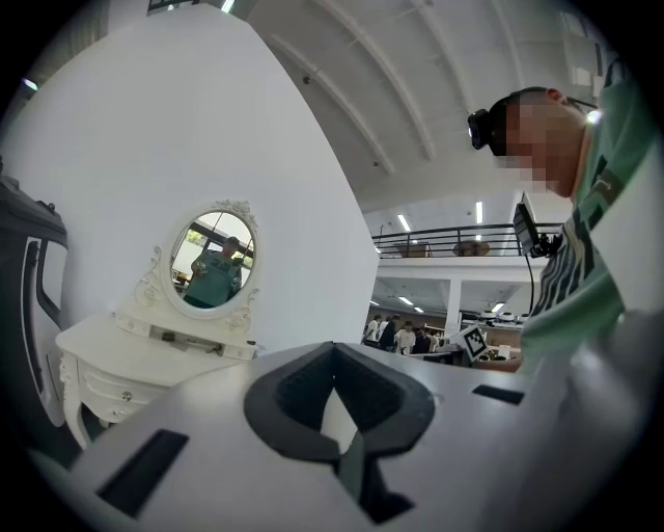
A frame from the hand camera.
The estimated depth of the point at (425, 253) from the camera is 143.2 in.
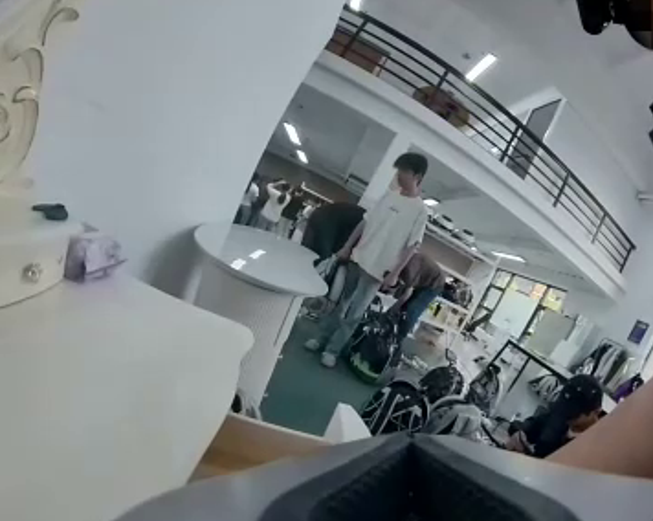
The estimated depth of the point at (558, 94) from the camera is 135.5 in.
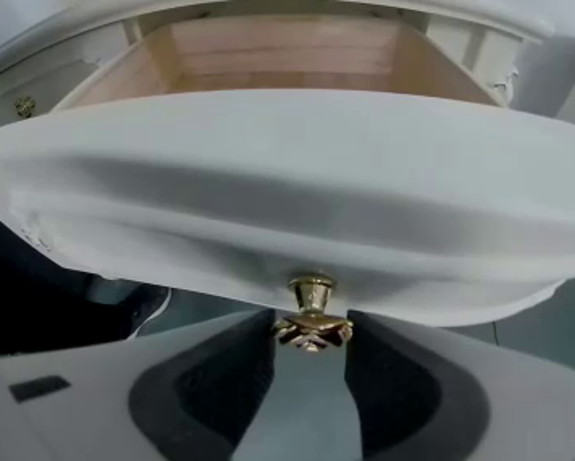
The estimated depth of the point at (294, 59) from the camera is 10.2 in.
